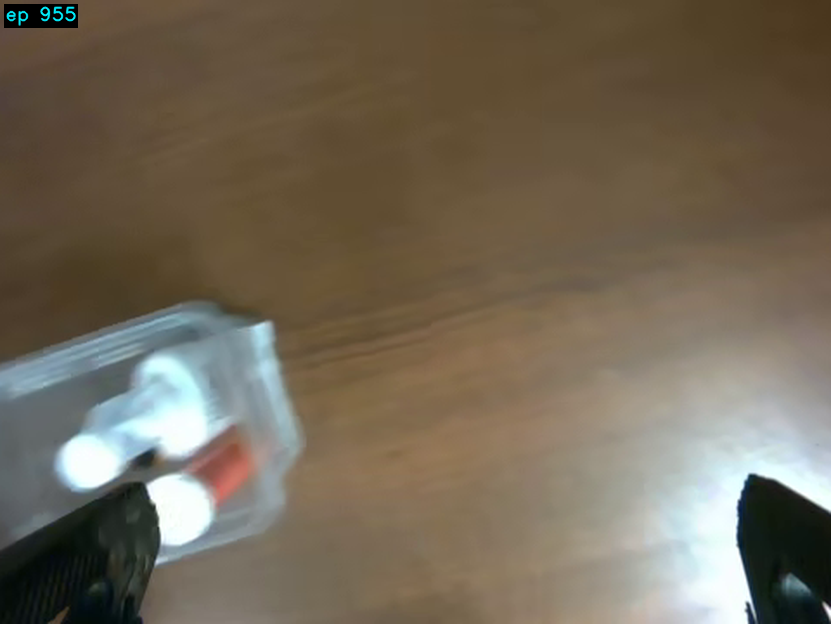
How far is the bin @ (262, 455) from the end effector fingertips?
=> I estimate 0.290 m.
